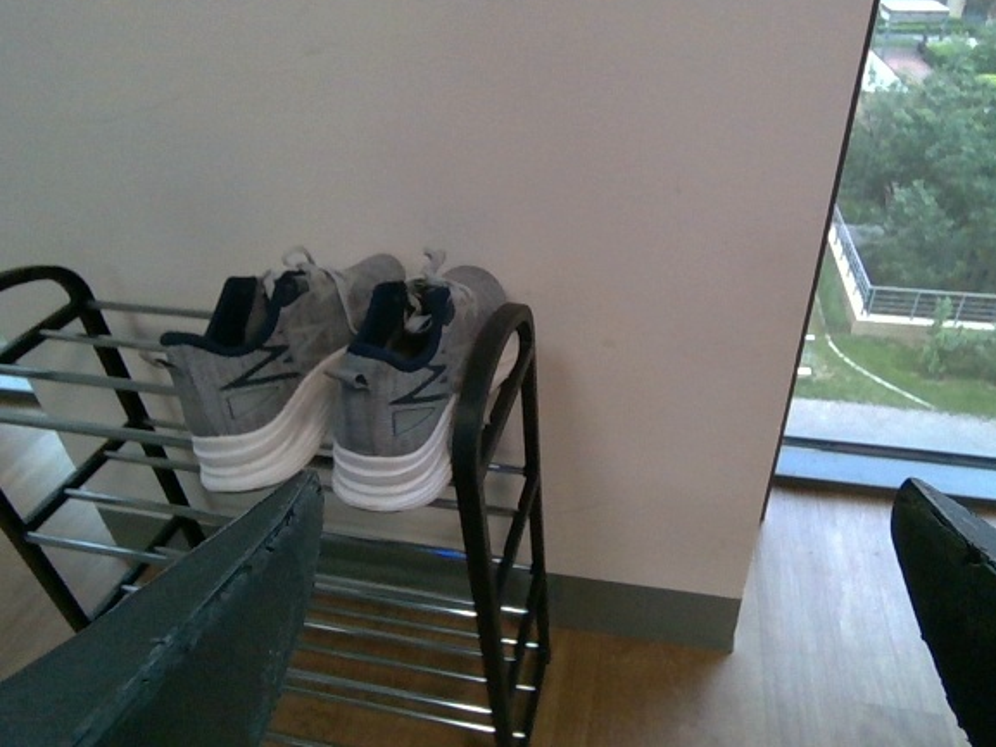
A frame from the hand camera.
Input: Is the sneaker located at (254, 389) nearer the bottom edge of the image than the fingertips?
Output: no
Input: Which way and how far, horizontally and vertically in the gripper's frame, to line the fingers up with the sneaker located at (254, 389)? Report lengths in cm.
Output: 18.8 to the left; 16.1 down
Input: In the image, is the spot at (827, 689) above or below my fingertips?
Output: below
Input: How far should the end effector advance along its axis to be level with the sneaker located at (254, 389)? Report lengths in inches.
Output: 10.4
